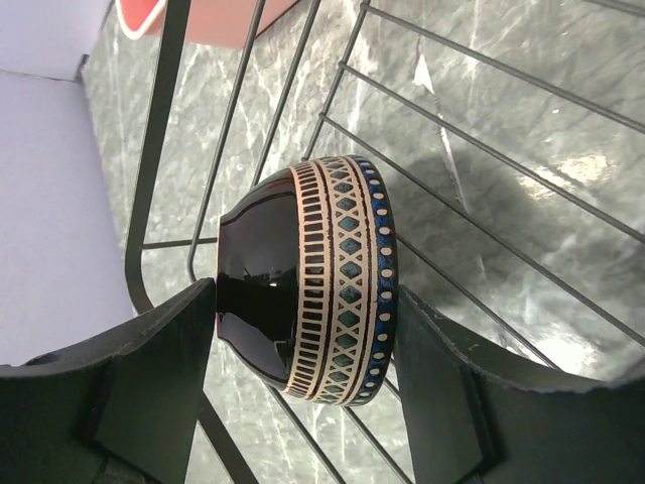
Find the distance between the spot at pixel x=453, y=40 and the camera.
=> approximately 19.8 cm
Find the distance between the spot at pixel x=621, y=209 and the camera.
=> approximately 15.9 cm
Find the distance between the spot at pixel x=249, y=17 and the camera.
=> approximately 26.5 cm
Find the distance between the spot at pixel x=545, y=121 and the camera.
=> approximately 17.4 cm
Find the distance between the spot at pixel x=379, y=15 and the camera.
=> approximately 22.3 cm
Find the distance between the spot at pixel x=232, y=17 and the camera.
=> approximately 26.0 cm
